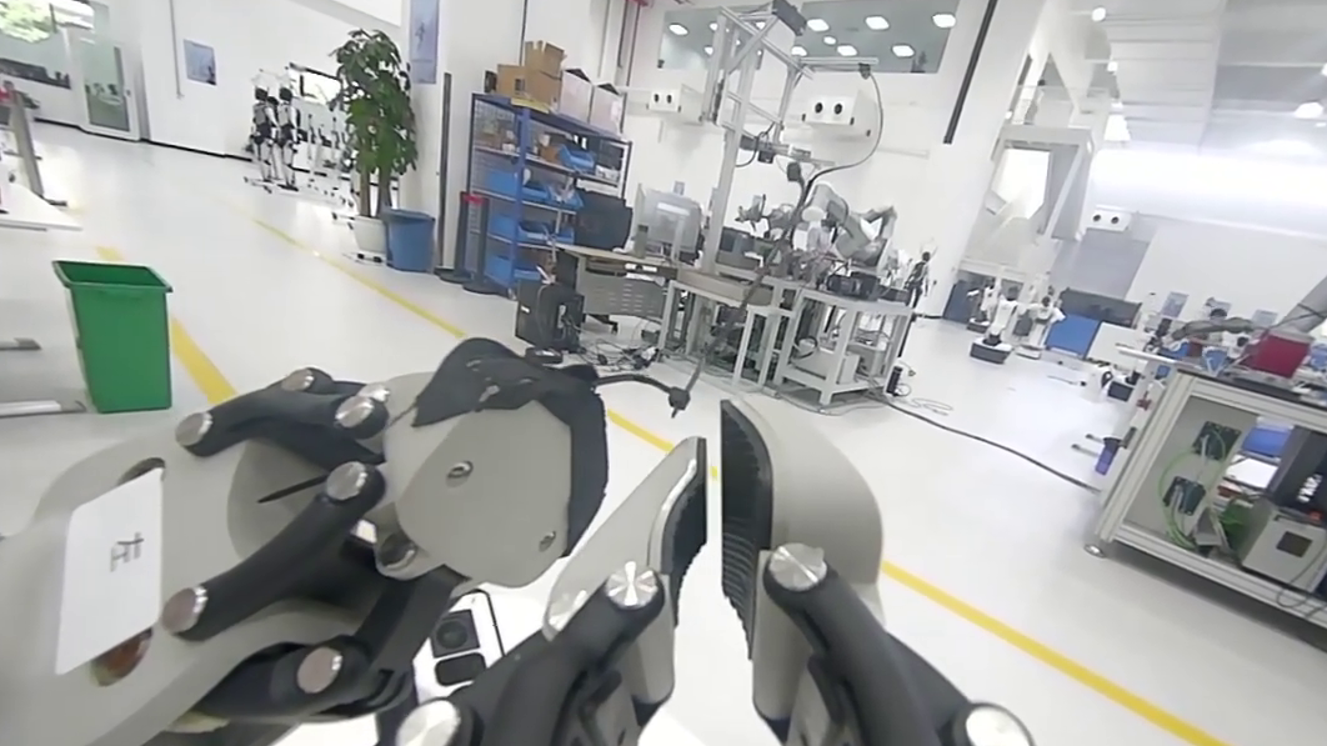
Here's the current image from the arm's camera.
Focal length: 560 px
Question: What is the length of the green bin seen at (x=115, y=334) at its widest or tallest, whichever is longer? In m, please.
Answer: Roughly 0.52 m.

